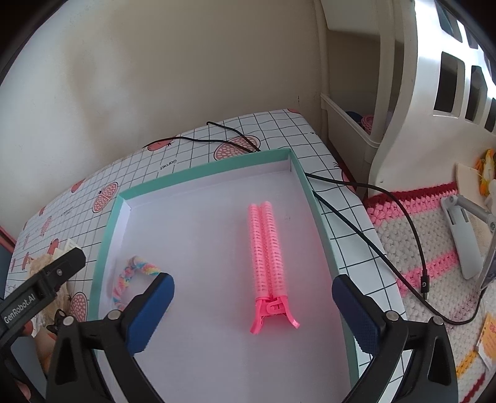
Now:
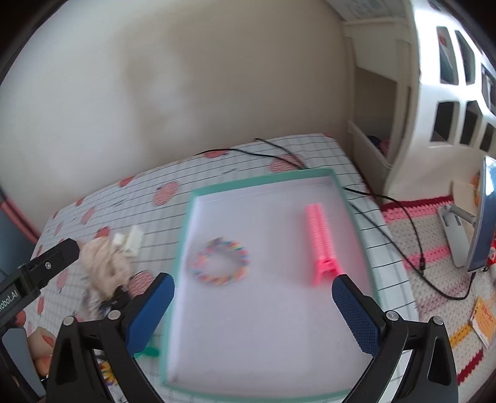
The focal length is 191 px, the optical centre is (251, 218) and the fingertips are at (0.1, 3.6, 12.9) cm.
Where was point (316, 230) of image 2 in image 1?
[259, 246]
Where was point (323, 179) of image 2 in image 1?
[280, 165]
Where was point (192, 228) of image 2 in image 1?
[114, 241]
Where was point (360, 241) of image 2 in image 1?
[331, 257]
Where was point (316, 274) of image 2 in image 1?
[255, 320]
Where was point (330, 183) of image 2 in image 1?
[290, 169]
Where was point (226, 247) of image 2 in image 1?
[143, 269]
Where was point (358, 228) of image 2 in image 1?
[328, 235]
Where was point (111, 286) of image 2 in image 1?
[52, 310]
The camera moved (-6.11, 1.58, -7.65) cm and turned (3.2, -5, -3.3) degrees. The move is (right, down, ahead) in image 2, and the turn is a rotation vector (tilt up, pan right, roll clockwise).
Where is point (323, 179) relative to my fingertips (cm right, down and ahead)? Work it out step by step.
Same point in image 1: (280, 165)
Lens distortion: too large to triangulate
Estimated depth ~ 28.2 cm
Right of the camera ~ 11.4 cm
Down from the camera ~ -6.2 cm
Offset = (right, down, depth) - fingertips = (11.4, -6.2, 28.2) - (0.1, 3.6, 12.9) = (11.3, -9.8, 15.3) cm
Between the fingers? no
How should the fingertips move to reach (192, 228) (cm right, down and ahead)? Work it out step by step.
Same point in image 1: (114, 241)
Lens distortion: too large to triangulate
Estimated depth ~ 27.9 cm
Right of the camera ~ -9.0 cm
Down from the camera ~ 1.4 cm
Offset = (right, down, depth) - fingertips = (-9.0, 1.4, 27.9) - (0.1, 3.6, 12.9) = (-9.1, -2.2, 15.0) cm
Between the fingers? no
